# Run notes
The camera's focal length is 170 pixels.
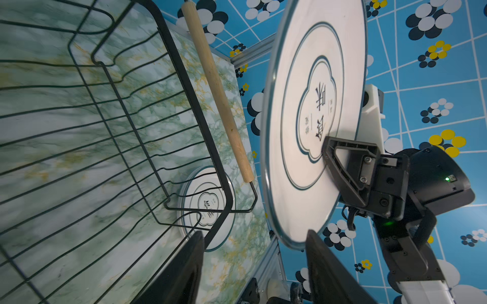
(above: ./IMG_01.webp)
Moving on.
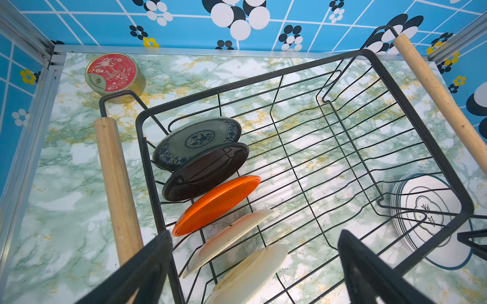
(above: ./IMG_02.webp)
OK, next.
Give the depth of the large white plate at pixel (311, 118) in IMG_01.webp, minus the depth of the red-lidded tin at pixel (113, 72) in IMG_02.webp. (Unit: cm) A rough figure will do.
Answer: -23 centimetres
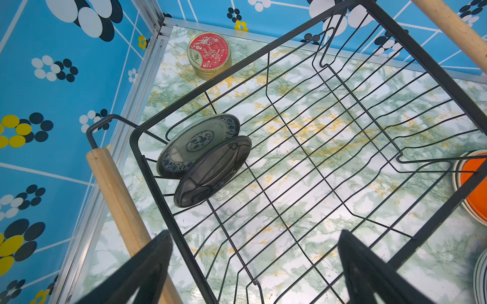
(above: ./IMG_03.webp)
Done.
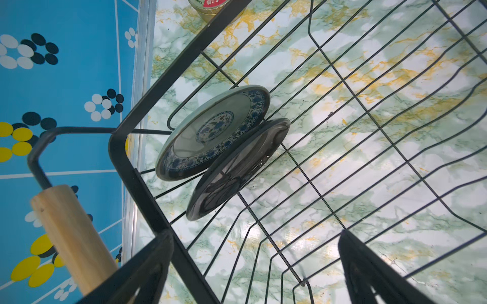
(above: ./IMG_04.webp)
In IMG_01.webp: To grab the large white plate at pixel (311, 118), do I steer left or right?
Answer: right
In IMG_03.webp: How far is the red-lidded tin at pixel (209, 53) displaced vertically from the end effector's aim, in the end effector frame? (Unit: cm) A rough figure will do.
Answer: up: 8 centimetres
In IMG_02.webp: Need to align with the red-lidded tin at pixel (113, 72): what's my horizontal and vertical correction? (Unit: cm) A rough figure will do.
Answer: left: 29 centimetres, up: 5 centimetres
